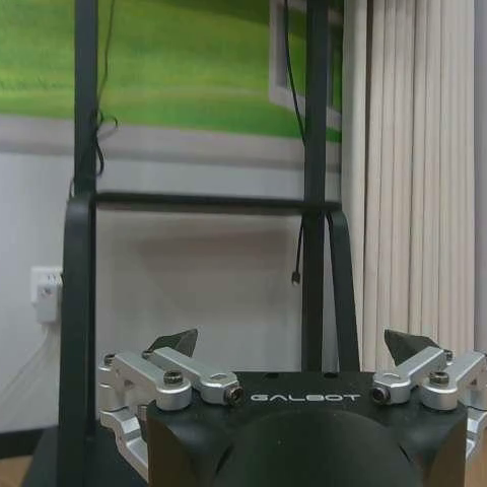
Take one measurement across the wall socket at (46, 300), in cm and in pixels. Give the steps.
Real size ≈ 13.1 cm
Edges: (46, 266), (46, 324)
Apparent size = 324 − 266 = 58 px
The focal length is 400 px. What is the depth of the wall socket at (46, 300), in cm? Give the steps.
Depth = focal length × real size / apparent size = 400 × 13.1 / 58 = 90.3 cm
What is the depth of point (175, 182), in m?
0.989
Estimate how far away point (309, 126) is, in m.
0.981
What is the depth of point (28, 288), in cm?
90.0
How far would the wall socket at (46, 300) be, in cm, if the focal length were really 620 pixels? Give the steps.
Depth = focal length × real size / apparent size = 620 × 13.1 / 58 = 140.0 cm
